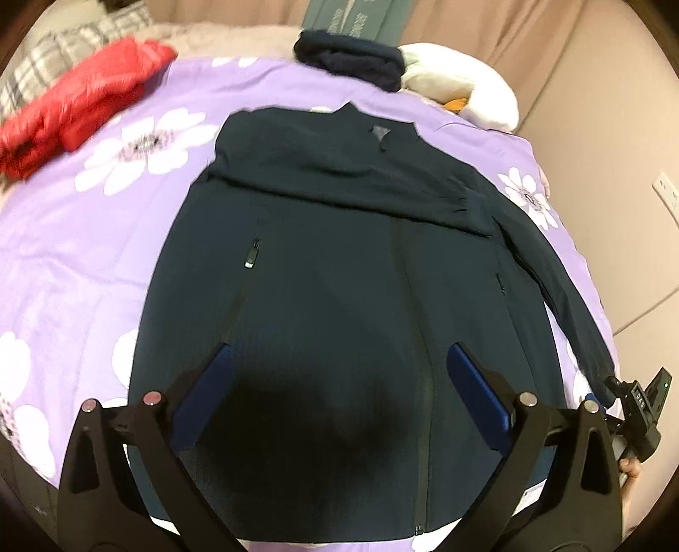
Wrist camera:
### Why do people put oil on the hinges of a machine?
Oil reduces friction, so the parts move smoothly and wear down more slowly.

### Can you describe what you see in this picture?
A dark zippered garment is spread out on purple flowered fabric, with a red folded item and other soft items around the edges and gripper fingers in the foreground.

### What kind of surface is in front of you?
A bed with a purple floral sheet

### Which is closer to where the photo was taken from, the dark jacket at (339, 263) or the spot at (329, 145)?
the dark jacket at (339, 263)

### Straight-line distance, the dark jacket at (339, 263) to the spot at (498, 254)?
26.9 centimeters

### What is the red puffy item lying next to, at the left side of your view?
A plaid fabric item

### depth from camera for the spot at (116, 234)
22.4 centimeters

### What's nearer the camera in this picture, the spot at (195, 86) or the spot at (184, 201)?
the spot at (184, 201)

